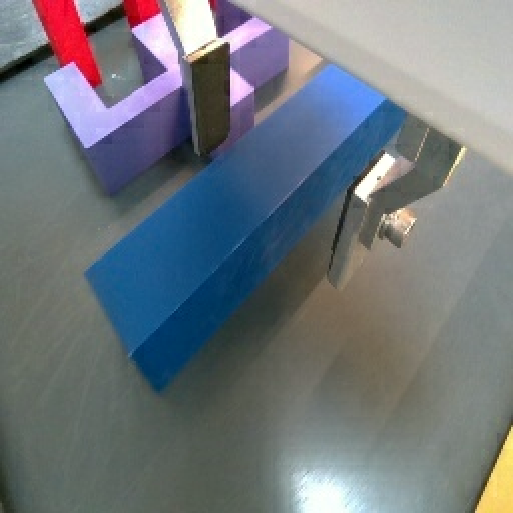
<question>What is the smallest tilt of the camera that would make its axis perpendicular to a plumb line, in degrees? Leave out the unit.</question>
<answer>56</answer>
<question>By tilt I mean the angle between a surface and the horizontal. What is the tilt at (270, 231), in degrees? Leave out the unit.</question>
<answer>90</answer>
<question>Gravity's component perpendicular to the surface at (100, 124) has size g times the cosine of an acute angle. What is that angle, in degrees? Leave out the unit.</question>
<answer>1</answer>
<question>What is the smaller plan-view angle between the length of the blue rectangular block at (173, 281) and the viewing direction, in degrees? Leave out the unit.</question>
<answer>47</answer>
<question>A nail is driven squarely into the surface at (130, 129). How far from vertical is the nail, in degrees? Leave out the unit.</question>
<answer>89</answer>
